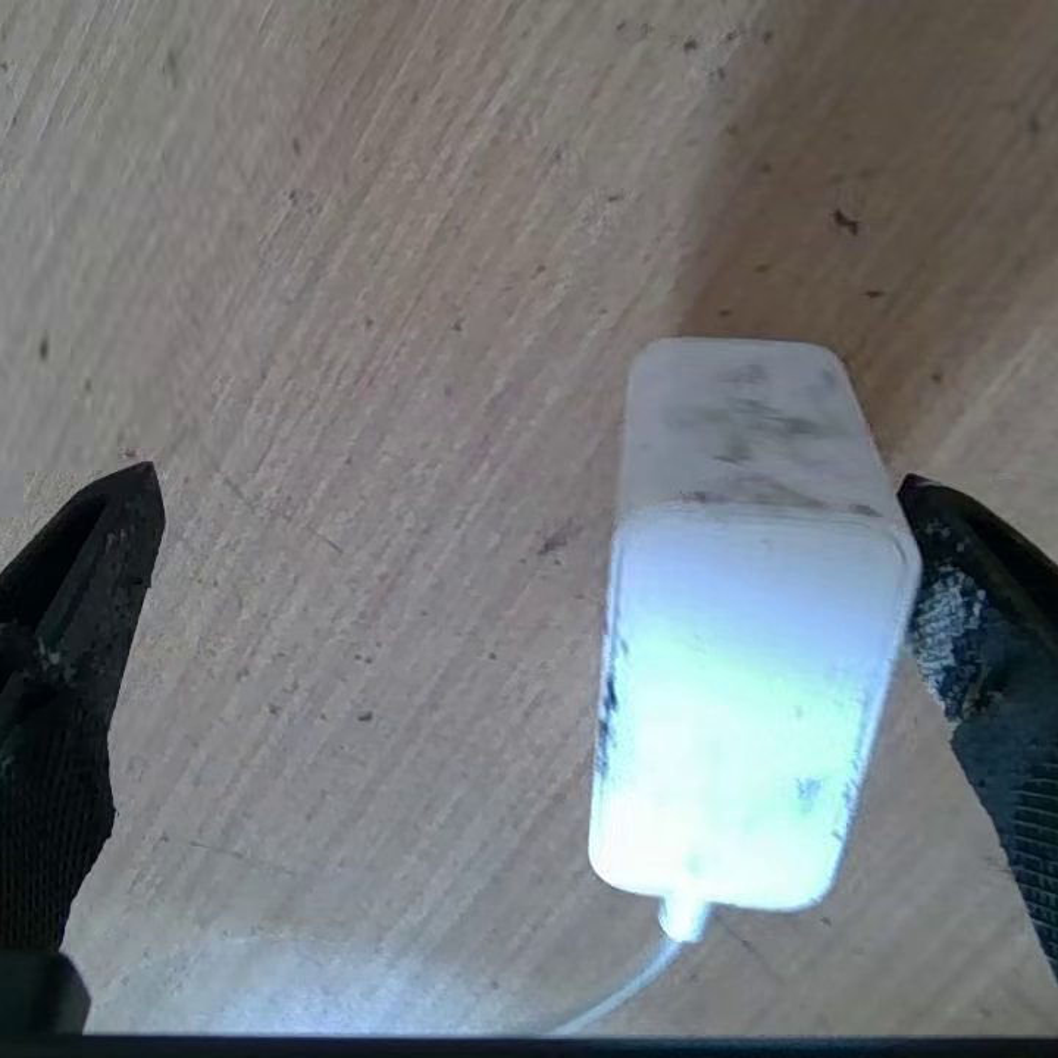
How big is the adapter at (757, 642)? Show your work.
True span ~ 6.9 cm
Edges: (733, 906), (786, 343)
Apparent span = sqrt((786 - 733)**2 + (906 - 343)**2) = 565 px
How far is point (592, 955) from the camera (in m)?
0.165
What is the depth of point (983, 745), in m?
0.095
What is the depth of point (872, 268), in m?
0.125
